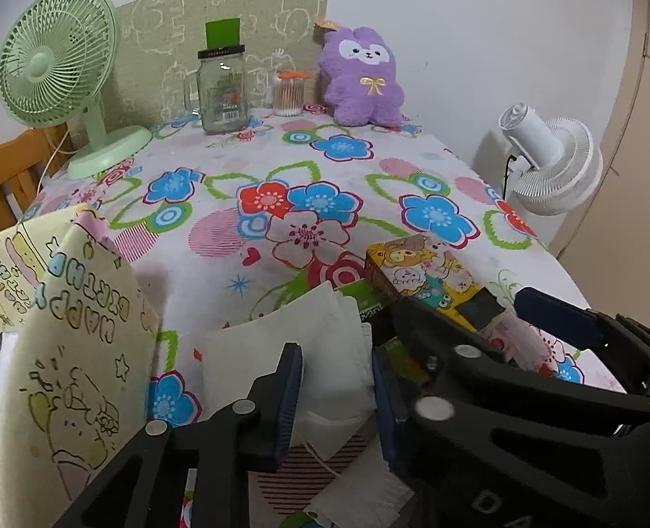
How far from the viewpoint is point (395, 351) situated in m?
0.137

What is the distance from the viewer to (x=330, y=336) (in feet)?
0.411

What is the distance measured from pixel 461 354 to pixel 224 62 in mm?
447

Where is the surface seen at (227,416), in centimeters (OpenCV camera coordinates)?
(-2.8, 4.2, 7.1)

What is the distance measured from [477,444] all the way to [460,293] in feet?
0.352

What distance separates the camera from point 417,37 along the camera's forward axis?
45.3 cm

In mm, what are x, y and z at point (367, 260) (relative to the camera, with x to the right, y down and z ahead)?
(24, -2, 164)

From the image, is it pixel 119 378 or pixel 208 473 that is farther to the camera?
pixel 119 378

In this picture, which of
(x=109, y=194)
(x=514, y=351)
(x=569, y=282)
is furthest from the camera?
(x=109, y=194)

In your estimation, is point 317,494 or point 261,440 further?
point 317,494

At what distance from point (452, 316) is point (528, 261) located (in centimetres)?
17.3

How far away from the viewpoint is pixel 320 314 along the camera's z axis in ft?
0.449

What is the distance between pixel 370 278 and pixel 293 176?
0.603 feet

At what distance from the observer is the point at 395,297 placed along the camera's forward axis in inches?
5.66

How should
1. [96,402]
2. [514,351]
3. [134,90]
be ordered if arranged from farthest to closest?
1. [134,90]
2. [514,351]
3. [96,402]

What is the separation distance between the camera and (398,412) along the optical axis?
0.066 m

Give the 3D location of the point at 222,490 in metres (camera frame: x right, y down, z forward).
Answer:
(-0.022, 0.046, 0.044)

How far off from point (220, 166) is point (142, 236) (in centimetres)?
13.7

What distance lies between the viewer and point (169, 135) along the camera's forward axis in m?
0.419

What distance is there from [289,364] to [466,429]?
65 millimetres

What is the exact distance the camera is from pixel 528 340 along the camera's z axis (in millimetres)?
147

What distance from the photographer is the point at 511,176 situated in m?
0.573

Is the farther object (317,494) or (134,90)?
(134,90)
